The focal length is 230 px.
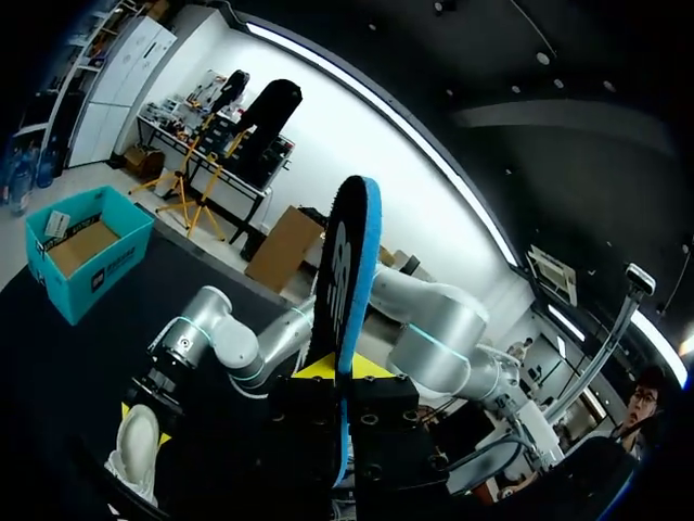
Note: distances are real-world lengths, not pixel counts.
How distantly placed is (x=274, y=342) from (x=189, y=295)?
386 millimetres

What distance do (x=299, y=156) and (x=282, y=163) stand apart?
420 millimetres

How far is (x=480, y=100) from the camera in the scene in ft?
5.279

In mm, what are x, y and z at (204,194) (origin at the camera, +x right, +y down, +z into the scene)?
(-1388, -704, 1881)

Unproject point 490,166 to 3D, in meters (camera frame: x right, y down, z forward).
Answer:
(2.212, -1.509, 2.725)

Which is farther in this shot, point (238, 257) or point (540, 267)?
point (540, 267)

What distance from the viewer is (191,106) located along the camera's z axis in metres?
2.069

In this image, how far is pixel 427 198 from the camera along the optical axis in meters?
3.238

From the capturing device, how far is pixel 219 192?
2.782m

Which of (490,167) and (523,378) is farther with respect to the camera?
(523,378)

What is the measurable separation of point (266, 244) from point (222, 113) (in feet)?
5.890

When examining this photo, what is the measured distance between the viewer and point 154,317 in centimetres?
46.7

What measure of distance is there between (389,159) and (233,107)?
2307 millimetres

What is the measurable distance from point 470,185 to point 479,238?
1.243 m

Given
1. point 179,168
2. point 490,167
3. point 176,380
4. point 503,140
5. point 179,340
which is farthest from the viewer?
point 490,167

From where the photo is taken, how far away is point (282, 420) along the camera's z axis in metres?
0.067

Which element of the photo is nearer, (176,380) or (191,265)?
(176,380)

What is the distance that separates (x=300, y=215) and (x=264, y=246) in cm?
50.7

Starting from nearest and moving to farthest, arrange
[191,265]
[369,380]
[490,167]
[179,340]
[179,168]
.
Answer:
[369,380]
[179,340]
[191,265]
[179,168]
[490,167]

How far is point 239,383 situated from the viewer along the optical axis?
1.512 feet

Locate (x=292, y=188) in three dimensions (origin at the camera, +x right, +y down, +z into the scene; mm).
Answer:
(-701, -1035, 2877)

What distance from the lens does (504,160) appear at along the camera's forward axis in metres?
2.554

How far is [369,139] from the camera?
109.87 inches
